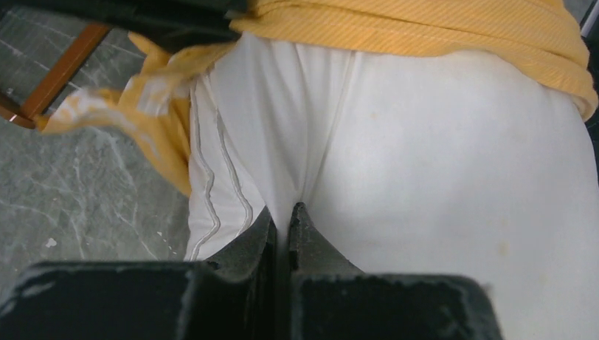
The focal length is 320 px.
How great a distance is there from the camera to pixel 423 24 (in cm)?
16.2

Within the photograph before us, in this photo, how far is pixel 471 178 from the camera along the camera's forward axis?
16.2 centimetres

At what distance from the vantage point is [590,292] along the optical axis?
16.7 cm

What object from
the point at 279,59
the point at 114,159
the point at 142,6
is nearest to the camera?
the point at 142,6

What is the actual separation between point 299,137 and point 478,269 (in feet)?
0.372

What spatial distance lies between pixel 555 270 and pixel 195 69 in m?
0.212

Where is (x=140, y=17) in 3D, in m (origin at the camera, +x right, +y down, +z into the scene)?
(-0.063, -0.061, 0.126)

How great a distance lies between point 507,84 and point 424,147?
61 mm

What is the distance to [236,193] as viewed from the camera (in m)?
0.152

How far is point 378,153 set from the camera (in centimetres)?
15.8

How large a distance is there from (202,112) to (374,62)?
0.303 feet

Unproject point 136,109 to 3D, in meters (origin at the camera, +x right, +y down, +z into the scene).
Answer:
(-0.083, -0.031, 0.162)

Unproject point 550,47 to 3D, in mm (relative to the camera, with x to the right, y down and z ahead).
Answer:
(141, -69, 175)

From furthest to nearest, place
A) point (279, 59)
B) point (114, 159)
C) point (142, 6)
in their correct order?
point (114, 159) → point (279, 59) → point (142, 6)

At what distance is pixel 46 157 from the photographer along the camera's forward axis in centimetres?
40.3

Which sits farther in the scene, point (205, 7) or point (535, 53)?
point (535, 53)

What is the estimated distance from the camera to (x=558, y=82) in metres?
0.176

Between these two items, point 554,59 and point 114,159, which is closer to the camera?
point 554,59

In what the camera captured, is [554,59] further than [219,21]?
Yes

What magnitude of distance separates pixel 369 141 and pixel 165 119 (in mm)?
104

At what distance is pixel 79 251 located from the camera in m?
0.391

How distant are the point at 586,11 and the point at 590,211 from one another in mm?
393

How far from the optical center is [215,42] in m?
0.153
